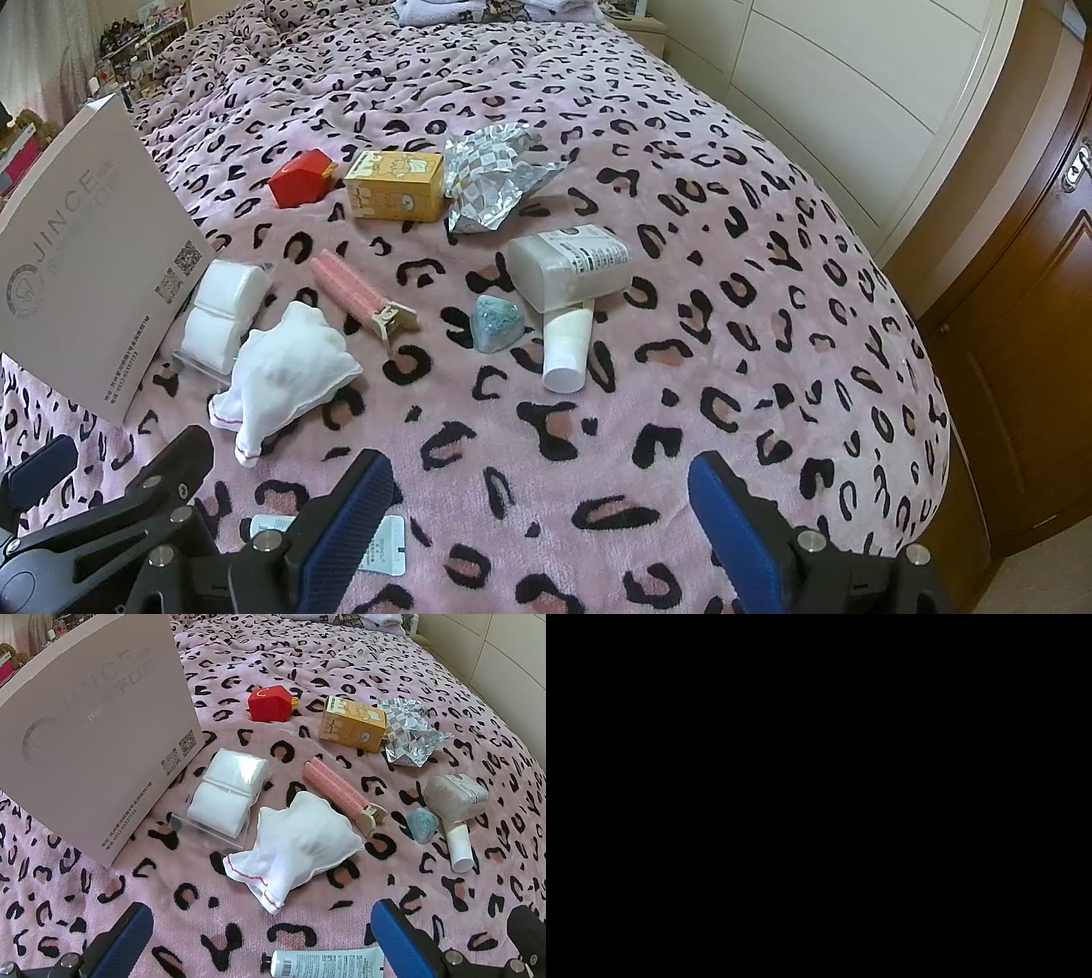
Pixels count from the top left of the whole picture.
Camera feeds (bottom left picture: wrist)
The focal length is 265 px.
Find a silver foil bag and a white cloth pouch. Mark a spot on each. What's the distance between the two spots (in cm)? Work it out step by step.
Silver foil bag: at (411, 732), depth ≈ 29.5 cm
White cloth pouch: at (297, 841), depth ≈ 22.0 cm
Gap across the image ≈ 21.8 cm
Depth gap = 29.5 − 22.0 = 7.5 cm
Distance = √(gap across the image² + depth gap²) = √(21.8² + 7.5²) = 23.1 cm
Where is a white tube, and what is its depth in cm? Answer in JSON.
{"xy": [461, 849], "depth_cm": 23.7}
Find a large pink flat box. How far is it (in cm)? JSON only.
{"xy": [95, 732], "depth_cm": 17.3}
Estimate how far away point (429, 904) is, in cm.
22.0
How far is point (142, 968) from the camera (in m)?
0.20
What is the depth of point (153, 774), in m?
0.26
